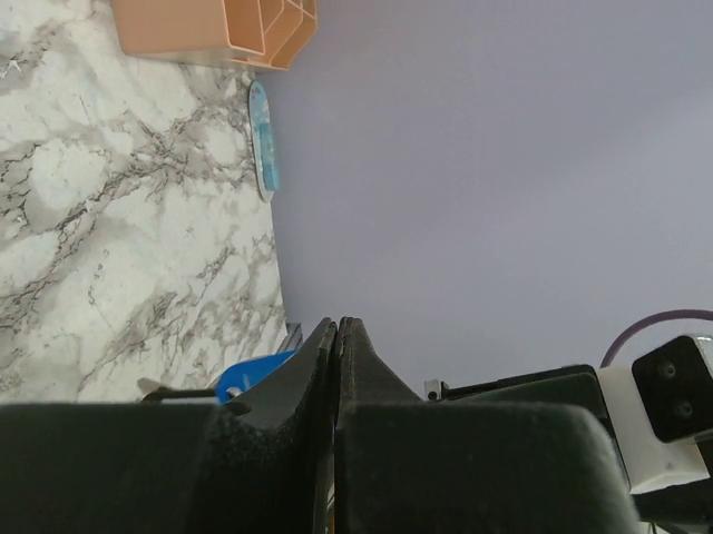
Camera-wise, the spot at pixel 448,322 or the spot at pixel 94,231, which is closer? It looks like the spot at pixel 94,231 is nearer.
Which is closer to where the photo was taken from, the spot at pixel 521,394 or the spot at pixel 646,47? It looks like the spot at pixel 521,394 is nearer.
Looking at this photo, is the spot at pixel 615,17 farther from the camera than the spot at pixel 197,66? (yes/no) Yes.
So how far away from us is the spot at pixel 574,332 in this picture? The camera is 0.718m from the spot at pixel 574,332.
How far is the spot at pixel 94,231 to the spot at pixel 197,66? ~0.236m
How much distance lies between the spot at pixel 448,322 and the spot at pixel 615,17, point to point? Somewhere around 0.490m.
